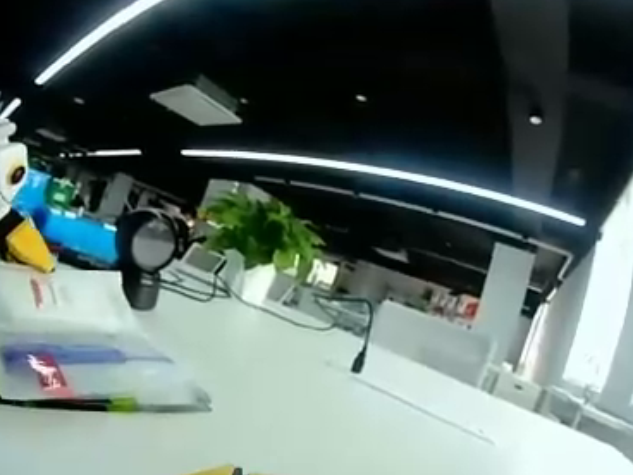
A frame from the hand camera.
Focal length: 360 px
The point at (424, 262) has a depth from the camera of five hundred twenty-five centimetres.
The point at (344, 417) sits thirty-three centimetres from the camera.
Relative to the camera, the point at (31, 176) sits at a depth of sixty-one centimetres.
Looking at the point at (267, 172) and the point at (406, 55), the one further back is the point at (267, 172).
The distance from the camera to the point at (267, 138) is four hundred seventy-seven centimetres.
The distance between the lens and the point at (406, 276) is five hundred twenty-three centimetres.
